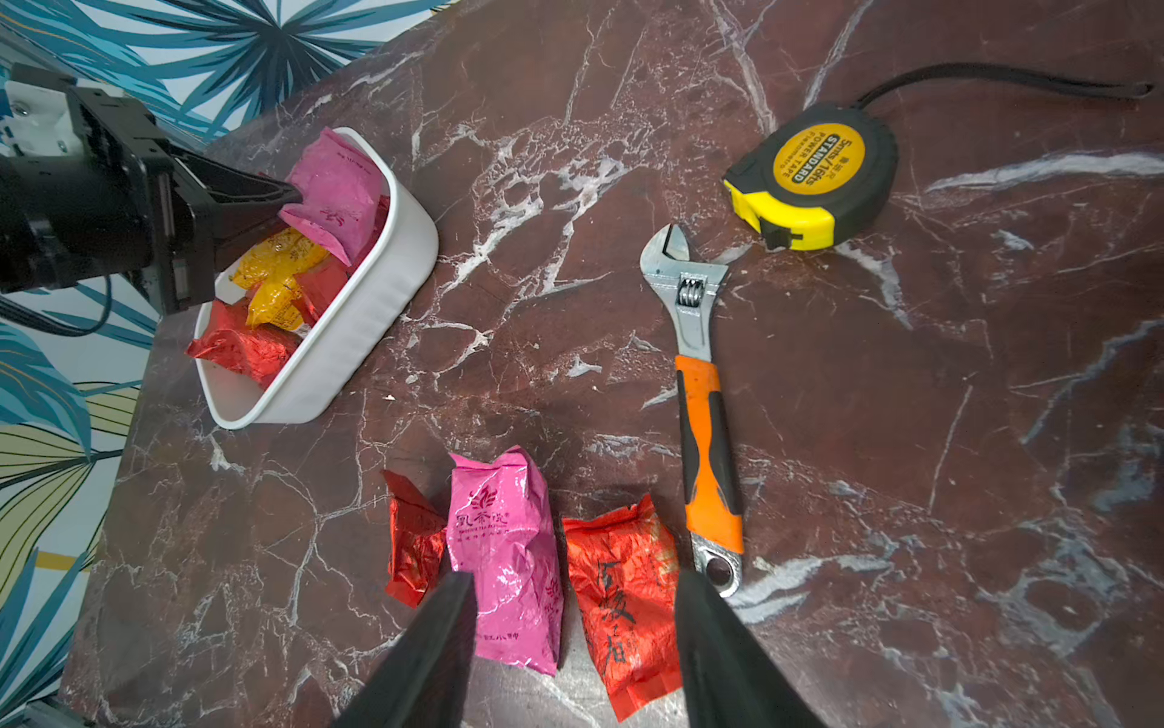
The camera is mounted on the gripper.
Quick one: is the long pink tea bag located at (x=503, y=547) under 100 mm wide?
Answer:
Yep.
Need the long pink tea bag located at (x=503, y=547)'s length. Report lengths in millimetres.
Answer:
109
